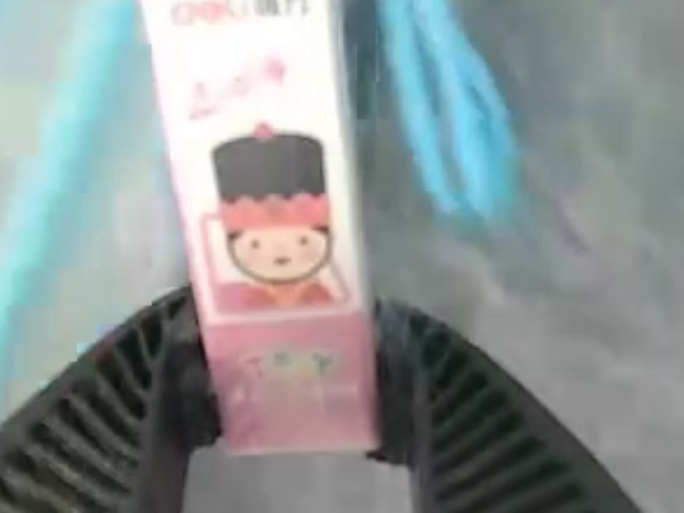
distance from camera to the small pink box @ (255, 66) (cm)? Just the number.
10.9

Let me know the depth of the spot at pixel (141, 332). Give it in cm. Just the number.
12.7

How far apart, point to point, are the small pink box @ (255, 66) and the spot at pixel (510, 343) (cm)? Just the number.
16.6

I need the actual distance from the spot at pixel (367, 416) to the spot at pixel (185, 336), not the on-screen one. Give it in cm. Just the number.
2.3

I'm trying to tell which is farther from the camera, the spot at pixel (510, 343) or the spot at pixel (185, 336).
spot at pixel (510, 343)

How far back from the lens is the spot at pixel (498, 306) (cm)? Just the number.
26.1

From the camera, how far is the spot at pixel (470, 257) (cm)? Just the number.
26.2

